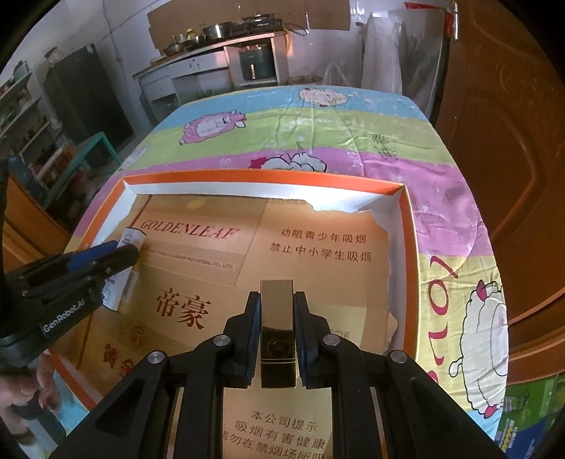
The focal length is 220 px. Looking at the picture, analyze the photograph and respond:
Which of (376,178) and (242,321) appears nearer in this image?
(242,321)

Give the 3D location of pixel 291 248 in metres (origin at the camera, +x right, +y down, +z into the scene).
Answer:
(0.009, 0.005, 0.159)

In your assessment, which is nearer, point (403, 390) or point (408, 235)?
point (403, 390)

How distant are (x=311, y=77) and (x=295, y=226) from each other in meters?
1.820

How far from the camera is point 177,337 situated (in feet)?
0.430

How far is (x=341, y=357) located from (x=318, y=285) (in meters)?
0.078

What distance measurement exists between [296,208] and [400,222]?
0.085 meters

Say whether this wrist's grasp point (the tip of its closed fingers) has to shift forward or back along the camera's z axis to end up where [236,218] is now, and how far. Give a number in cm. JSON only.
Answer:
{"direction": "forward", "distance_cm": 5.3}

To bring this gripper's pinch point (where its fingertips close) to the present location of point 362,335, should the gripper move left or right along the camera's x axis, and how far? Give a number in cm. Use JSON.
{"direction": "right", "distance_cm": 5.0}

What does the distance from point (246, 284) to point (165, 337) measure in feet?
0.242

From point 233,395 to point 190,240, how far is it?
12.6 centimetres

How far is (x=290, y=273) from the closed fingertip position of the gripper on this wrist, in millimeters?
25

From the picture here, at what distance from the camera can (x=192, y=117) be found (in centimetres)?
35.3

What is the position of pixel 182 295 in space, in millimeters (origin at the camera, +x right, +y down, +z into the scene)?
(-72, 40, 148)

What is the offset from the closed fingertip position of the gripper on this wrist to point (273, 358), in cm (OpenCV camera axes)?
(-0.4, 1.5, -4.3)

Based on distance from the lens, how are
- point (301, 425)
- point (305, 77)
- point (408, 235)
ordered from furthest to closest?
point (305, 77) > point (408, 235) > point (301, 425)

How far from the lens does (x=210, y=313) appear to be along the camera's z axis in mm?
139

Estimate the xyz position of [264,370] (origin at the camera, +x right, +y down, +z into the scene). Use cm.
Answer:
(-0.6, 5.7, 8.5)

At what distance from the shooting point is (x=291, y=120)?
27.3cm

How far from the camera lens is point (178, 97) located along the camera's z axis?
1.341 m

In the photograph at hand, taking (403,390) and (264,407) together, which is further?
(264,407)

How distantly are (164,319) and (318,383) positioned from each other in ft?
0.413

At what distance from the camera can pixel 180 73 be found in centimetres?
112.6

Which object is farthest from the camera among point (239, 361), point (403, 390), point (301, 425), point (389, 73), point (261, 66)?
point (261, 66)

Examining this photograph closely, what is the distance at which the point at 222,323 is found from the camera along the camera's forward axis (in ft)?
0.439

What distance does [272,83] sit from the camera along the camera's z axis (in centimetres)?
124.9

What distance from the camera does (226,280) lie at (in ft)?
0.495
